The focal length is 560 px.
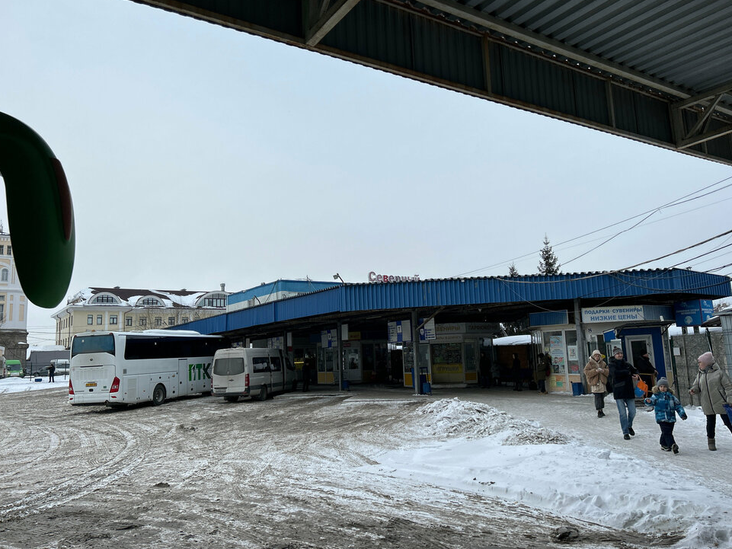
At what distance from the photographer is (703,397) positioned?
33.1ft

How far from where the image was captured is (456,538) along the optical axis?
19.9 ft

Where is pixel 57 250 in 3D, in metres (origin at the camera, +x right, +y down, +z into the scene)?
(-0.87, -0.07, 1.60)

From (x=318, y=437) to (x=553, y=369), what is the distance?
43.4 feet

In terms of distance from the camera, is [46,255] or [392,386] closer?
[46,255]

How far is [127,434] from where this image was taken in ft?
52.1

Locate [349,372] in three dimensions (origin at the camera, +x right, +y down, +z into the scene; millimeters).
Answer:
(-1074, 6325, 36348)

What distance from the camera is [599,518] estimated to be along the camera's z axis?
21.5 ft

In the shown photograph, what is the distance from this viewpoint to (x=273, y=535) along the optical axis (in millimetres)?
6276

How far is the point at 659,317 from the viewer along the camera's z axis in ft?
71.8

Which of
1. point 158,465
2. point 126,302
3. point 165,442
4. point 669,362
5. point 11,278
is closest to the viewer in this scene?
point 11,278

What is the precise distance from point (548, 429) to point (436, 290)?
12.7 m

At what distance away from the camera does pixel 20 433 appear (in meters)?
16.8

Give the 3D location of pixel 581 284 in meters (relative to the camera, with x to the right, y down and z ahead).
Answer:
(8.40, 0.39, 21.97)

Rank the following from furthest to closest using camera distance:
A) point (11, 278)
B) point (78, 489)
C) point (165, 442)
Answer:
point (165, 442) > point (78, 489) > point (11, 278)

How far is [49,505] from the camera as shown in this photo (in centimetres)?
792

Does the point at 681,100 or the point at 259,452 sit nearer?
the point at 681,100

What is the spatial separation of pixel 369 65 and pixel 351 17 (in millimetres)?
621

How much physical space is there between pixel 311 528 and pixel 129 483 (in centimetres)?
437

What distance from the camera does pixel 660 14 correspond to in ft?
23.7

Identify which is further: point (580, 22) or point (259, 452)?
point (259, 452)

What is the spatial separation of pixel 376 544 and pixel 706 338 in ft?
59.3

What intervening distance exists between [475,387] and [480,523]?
75.3 feet
